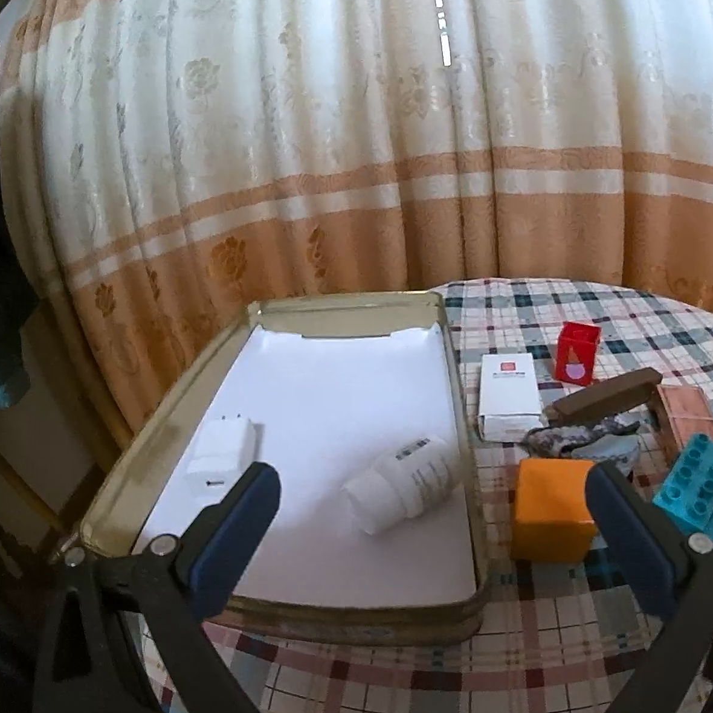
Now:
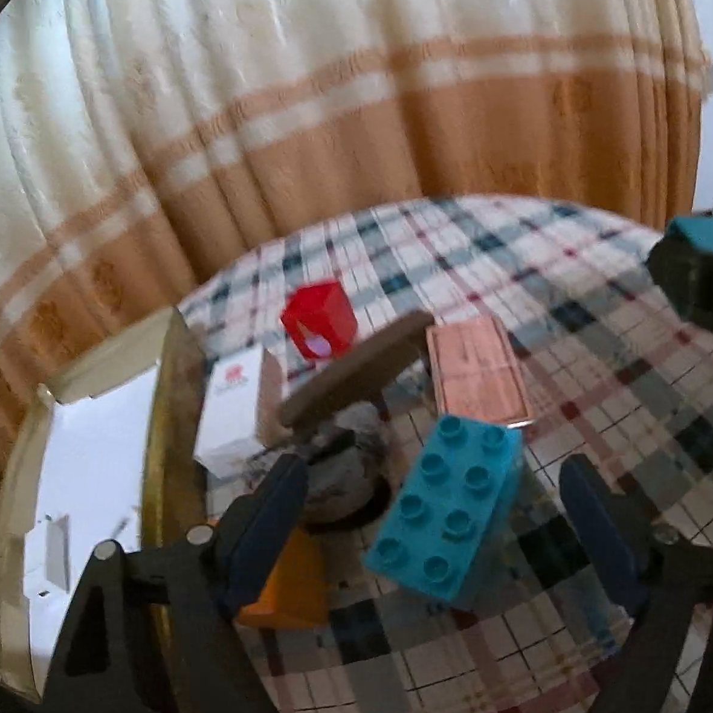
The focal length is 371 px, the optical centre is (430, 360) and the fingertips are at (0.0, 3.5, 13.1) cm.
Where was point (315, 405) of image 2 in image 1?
[590, 407]
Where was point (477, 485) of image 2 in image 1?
out of view
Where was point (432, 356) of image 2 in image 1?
[664, 401]
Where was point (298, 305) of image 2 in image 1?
[571, 333]
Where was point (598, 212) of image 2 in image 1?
out of view
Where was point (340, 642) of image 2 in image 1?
[588, 576]
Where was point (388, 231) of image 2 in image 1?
[606, 305]
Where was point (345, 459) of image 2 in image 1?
[631, 440]
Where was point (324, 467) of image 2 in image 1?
[607, 443]
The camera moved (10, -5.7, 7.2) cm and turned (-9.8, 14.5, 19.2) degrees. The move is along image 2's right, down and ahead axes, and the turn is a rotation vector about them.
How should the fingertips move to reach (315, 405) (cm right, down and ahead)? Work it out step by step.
In image 1: (590, 407)
Lens distortion: too large to triangulate
Depth ≈ 17.8 cm
Right of the camera ≈ -5.8 cm
Down from the camera ≈ 2.3 cm
Offset = (right, down, depth) - fingertips = (-5.8, 2.3, 17.8) - (0.0, 3.5, 13.1) = (-5.8, -1.2, 4.7) cm
If I closed now, would that point be between the fingertips? no
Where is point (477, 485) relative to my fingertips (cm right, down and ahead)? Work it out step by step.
In image 1: out of view, so can't triangulate
Depth ≈ 11.0 cm
Right of the camera ≈ 1.5 cm
Down from the camera ≈ 3.9 cm
Offset = (right, down, depth) - fingertips = (1.5, 3.9, 11.0) - (0.0, 3.5, 13.1) = (1.5, 0.4, -2.1) cm
If I closed now, would that point be between the fingertips? yes
